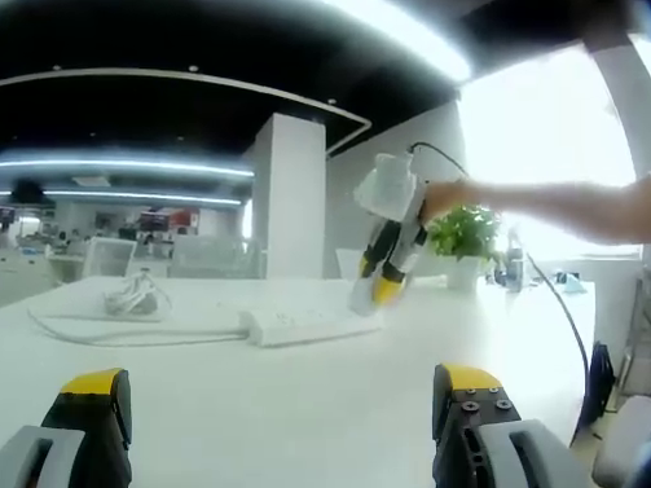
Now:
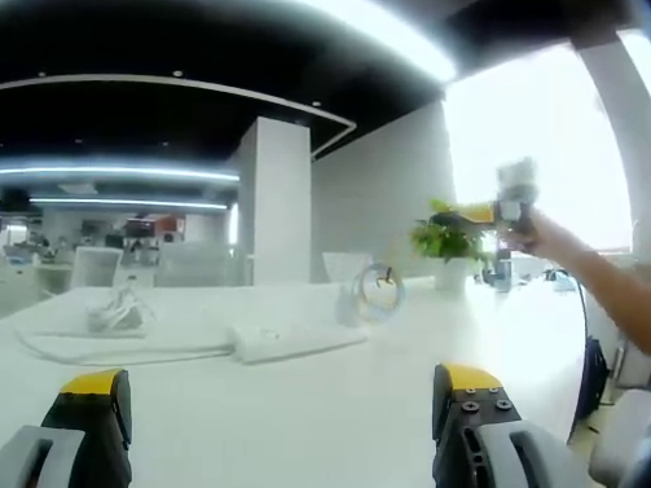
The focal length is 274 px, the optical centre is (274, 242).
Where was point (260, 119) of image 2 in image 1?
[276, 116]
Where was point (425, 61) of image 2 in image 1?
[440, 60]
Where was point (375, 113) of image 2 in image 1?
[391, 112]
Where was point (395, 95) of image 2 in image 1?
[410, 94]
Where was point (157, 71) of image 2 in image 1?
[171, 66]
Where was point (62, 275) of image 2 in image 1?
[74, 266]
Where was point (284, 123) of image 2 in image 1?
[299, 120]
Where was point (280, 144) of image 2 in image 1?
[295, 141]
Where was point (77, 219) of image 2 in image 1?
[90, 212]
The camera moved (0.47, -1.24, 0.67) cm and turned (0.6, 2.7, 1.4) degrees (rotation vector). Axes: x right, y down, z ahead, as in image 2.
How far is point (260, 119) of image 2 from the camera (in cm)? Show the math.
Same point in image 1: (276, 116)
Lens distortion: too large to triangulate
Estimated depth ≈ 309.4 cm
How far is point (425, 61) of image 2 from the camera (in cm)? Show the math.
Same point in image 1: (440, 60)
Lens distortion: too large to triangulate
Estimated depth ≈ 165.6 cm
